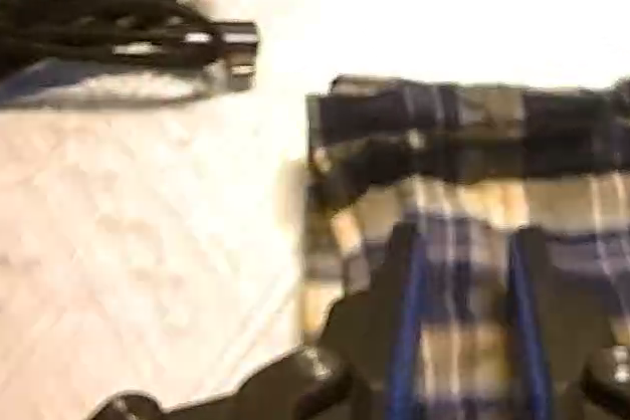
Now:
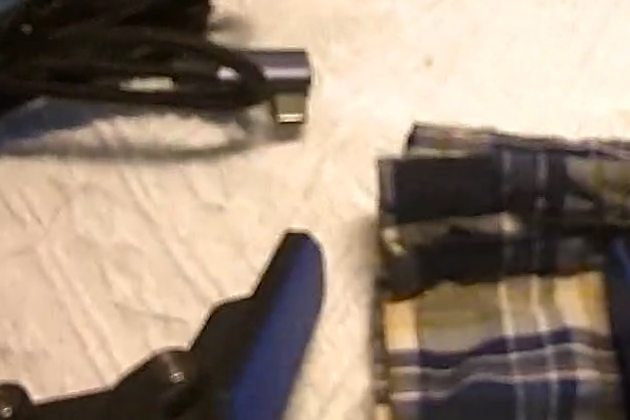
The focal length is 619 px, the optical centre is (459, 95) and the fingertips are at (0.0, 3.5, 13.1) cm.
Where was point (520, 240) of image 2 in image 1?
[426, 152]
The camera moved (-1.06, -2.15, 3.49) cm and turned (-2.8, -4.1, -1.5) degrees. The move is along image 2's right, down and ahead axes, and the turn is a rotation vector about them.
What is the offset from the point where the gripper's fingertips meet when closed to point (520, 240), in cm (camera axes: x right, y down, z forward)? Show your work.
Match in image 1: (426, 152)
Lens distortion: small
Corrected for the turn = (426, 152) rotated by (2.8, 4.1, 1.5) degrees = (469, 121)
Disparity in y = 121 − 240 = -119 px
Pixels from centre = 121 − 95 = 26 px
Depth = (focal length × move down − pixels from centre × move ahead) / disparity = (619 × (-2.15) − 26 × 3.49) / (-119) = (-1330.85 − 90.74) / (-119) = -1421.59 / (-119) = 11.9 cm
Right of the camera = (x − centre x) × depth / focal length = (520 − 459) × 11.9 / 619 = 1.2 cm
Down from the camera = (y − centre y) × depth / focal length = (240 − 95) × 11.9 / 619 = 2.8 cm
Offset = (right, down, depth) − fingertips = (1.2, 2.8, 11.9) − (0.0, 3.5, 13.1) = (1.2, -0.7, -1.2) cm
Between the fingers? yes
